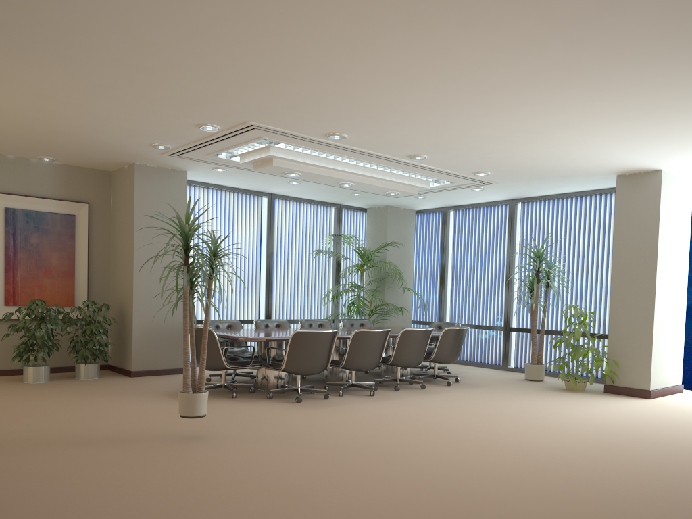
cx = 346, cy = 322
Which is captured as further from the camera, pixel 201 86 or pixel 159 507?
pixel 201 86

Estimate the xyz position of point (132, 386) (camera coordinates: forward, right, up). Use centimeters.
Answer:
(776, -278, -82)

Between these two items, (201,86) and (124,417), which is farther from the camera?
(124,417)

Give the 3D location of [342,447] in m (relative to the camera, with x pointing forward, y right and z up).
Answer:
(4.96, -0.03, -1.04)

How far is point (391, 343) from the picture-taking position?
923 cm

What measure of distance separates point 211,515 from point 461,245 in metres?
9.09

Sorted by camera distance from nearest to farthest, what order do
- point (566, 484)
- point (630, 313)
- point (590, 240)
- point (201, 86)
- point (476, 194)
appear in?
point (566, 484) < point (201, 86) < point (630, 313) < point (590, 240) < point (476, 194)

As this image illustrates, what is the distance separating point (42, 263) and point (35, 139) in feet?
6.37

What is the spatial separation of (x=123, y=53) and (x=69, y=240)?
490 centimetres

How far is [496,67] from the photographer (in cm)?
456

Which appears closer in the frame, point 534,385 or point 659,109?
point 659,109

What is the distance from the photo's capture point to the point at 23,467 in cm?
417

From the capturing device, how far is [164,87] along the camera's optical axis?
523 cm

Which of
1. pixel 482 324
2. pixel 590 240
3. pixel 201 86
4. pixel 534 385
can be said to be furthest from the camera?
pixel 482 324

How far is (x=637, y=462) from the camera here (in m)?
4.78

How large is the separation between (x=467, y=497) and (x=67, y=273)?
7126 mm

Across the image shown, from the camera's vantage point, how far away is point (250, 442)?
5.05 metres

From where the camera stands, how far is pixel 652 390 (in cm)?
800

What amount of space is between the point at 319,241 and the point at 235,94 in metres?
6.29

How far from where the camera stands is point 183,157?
311 inches

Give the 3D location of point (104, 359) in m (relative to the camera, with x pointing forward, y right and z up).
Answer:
(8.26, -3.35, -0.50)

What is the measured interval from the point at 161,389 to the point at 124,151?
123 inches

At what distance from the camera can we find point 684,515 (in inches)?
142
